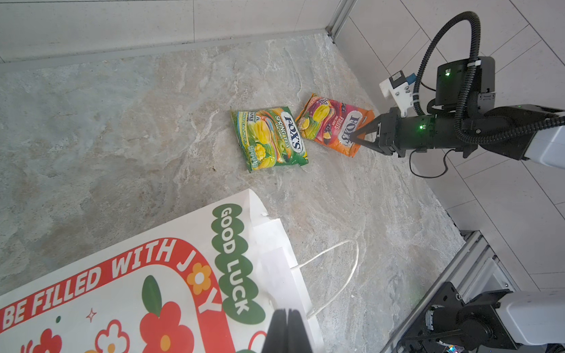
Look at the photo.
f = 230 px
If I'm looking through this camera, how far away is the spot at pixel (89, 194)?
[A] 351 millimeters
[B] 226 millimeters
A
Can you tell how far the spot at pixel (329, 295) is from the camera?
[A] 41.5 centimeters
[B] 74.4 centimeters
A
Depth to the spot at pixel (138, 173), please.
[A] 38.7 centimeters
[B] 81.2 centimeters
A
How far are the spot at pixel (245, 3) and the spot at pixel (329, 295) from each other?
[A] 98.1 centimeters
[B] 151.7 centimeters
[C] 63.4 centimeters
C
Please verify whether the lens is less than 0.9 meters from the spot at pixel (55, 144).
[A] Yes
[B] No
A
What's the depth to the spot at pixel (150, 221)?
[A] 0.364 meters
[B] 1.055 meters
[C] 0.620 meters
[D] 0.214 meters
A
